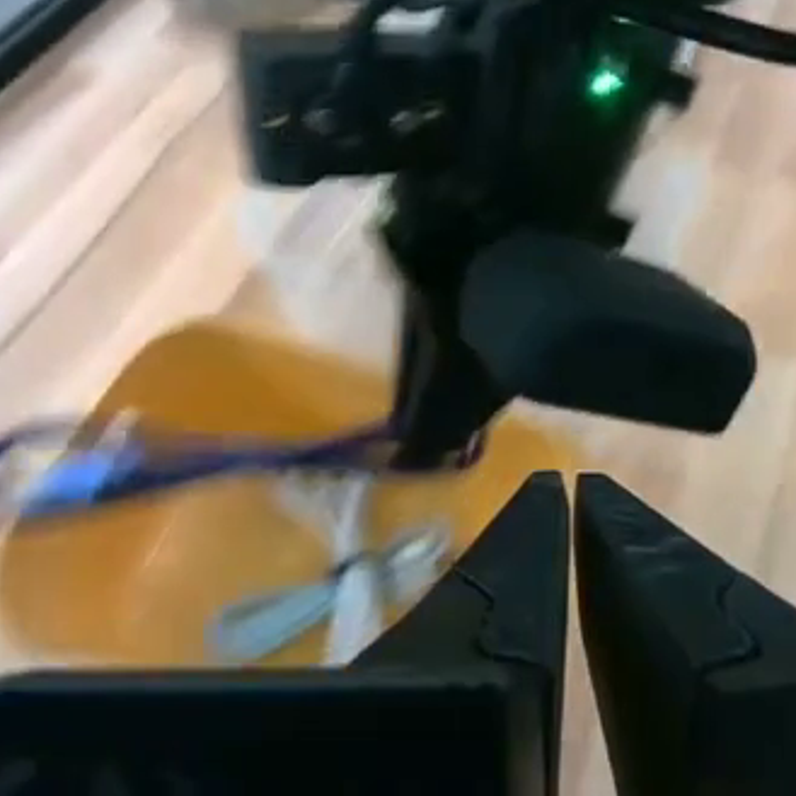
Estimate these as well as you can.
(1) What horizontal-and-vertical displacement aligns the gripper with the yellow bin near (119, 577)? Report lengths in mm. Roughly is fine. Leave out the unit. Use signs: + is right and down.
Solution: -182, +151
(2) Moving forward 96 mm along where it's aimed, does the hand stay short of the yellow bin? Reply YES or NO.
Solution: YES
